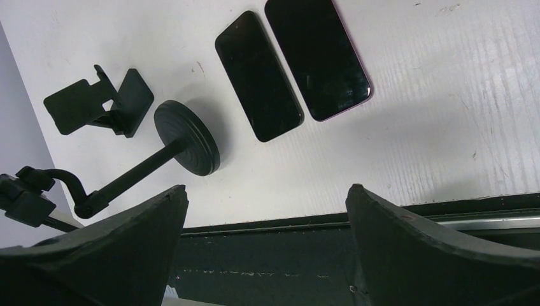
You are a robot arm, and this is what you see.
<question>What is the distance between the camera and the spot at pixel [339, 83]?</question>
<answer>28.2 centimetres</answer>
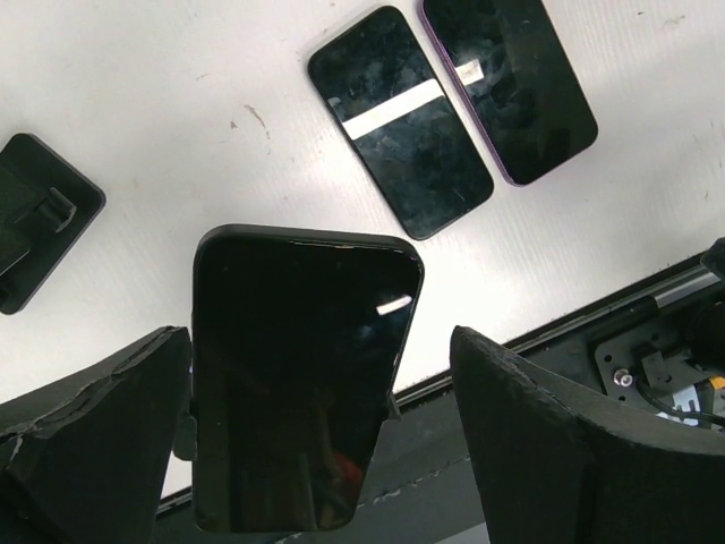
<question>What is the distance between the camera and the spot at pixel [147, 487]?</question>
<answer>11.1 centimetres</answer>
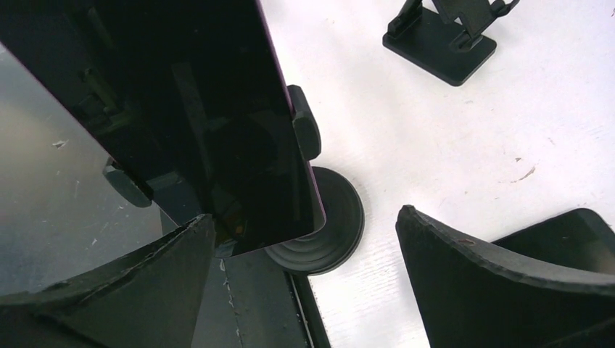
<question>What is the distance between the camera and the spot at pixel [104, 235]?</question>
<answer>37.9 centimetres</answer>
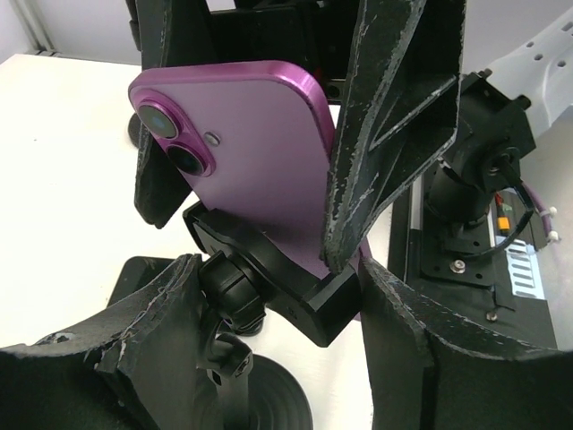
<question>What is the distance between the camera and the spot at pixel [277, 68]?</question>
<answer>9.9 centimetres</answer>
